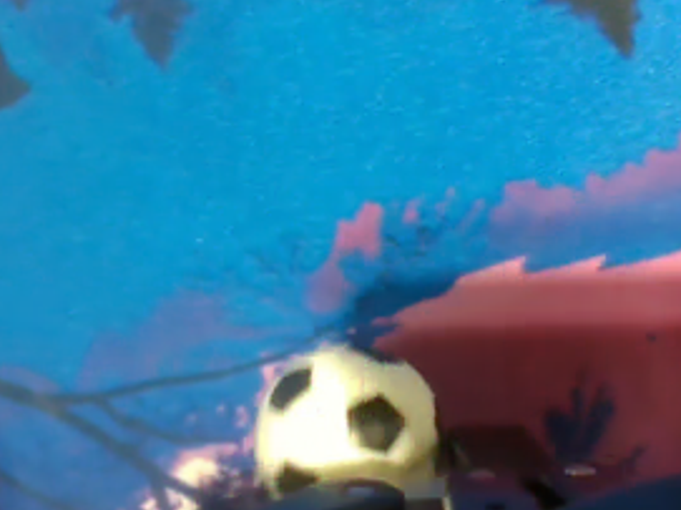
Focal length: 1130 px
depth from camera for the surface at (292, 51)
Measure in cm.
22.0 centimeters

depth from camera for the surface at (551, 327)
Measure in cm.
22.1 centimeters

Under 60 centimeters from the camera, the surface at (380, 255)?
yes

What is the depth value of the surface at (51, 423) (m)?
0.225 meters

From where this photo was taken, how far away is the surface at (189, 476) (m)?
0.225 meters

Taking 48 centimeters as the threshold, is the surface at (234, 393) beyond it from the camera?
no

